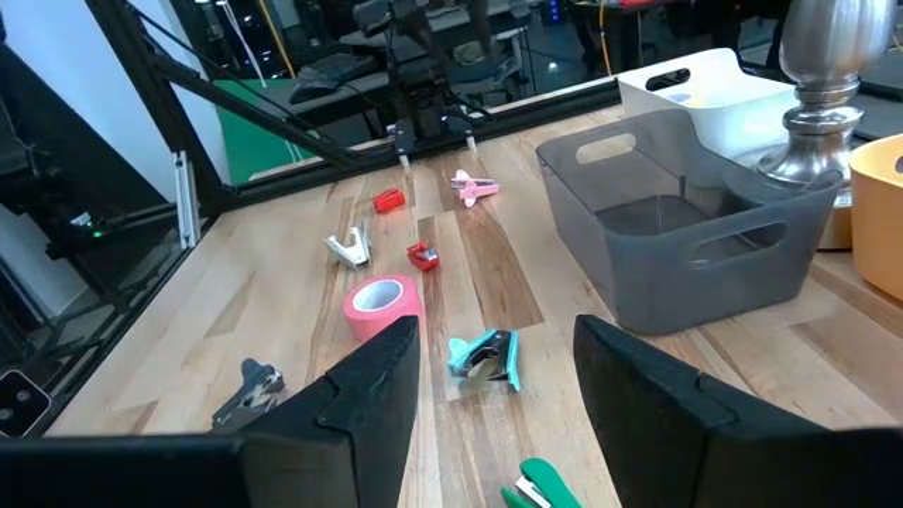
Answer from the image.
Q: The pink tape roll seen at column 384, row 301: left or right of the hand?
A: Left.
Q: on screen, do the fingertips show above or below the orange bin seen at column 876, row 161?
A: Below.
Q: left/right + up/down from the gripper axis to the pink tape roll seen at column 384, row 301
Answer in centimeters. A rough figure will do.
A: Left: 8 centimeters; down: 12 centimeters.
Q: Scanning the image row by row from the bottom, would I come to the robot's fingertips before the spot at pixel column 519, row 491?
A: No.
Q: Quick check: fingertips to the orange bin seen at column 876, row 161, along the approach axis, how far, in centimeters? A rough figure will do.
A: 18 centimeters.
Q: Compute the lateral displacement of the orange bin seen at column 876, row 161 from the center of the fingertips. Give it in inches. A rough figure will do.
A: Right: 9 inches.
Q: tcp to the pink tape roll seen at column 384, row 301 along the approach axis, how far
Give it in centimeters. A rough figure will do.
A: 25 centimeters.
